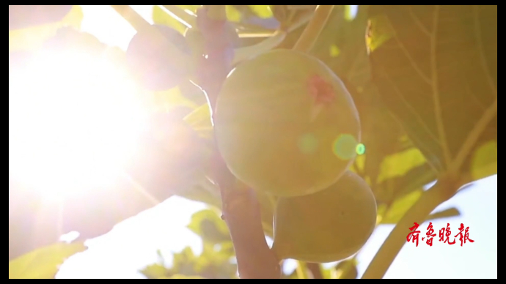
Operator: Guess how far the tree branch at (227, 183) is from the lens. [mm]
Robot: 242 millimetres.
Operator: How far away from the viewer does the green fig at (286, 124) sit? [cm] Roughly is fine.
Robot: Roughly 23 centimetres.
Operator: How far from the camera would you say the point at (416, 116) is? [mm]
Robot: Depth: 294 millimetres.
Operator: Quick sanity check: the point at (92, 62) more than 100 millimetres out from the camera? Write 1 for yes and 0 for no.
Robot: 1
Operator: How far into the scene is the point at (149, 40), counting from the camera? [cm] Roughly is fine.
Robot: That's 27 centimetres.
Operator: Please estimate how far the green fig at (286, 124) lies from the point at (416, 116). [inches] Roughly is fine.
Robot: Around 4 inches, point to point.
